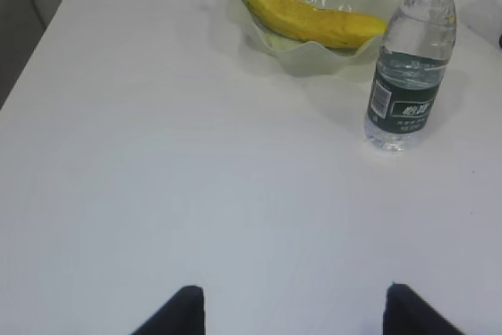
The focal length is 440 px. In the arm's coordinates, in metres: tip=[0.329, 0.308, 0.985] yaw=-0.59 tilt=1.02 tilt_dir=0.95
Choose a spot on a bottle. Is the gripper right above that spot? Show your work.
Bottle: at (408, 76)
Where the gripper would land: below the picture
Gap right in the picture ≈ 0.104 m
Gap up in the picture ≈ 0.263 m
Picture right, in the arm's axes = (cos(yaw), sin(yaw)) = (cos(-0.59), sin(-0.59)) = (0.831, -0.556)
Picture up, in the arm's axes = (-sin(yaw), cos(yaw)) = (0.556, 0.831)
Move = gap right × picture right + gap up × picture up = 0.104 × (0.831, -0.556) + 0.263 × (0.556, 0.831) = (0.233, 0.161) m
Target = tip + move = (0.329, 0.308) + (0.233, 0.161) = (0.562, 0.469) m
Distance to move = √(0.233² + 0.161²) = 0.283 m
Lined up (within 0.02 m)? 0.283 ≥ 0.02, so no
